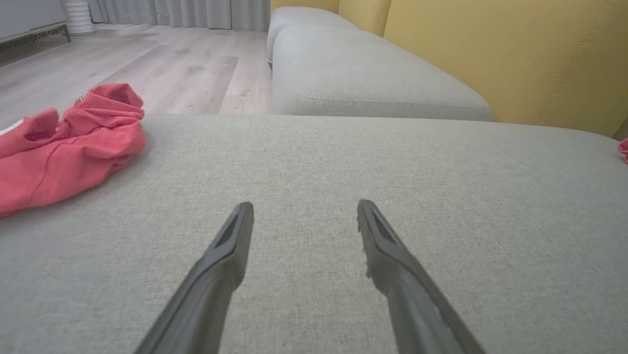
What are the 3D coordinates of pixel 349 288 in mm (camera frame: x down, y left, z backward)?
(78, -25, -186)

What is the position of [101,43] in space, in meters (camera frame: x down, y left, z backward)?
(-1.203, 1.905, -2.296)

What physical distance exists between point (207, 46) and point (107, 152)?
2652 millimetres

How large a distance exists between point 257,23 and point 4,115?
2.88 meters

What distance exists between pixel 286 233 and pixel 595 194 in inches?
14.51

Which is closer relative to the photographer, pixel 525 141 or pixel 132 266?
pixel 132 266

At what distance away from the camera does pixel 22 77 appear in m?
1.50

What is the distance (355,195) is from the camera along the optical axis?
0.26m

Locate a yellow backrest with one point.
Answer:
(502, 48)

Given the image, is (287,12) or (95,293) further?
(287,12)

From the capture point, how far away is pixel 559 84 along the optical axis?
62.9cm

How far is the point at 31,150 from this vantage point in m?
0.21

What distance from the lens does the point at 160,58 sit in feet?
6.60

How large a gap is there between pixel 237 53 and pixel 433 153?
2377 mm

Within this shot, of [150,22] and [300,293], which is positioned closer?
[300,293]

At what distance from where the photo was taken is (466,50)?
894mm

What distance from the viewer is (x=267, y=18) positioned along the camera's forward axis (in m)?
3.34

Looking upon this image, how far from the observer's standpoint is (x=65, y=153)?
21.8 centimetres
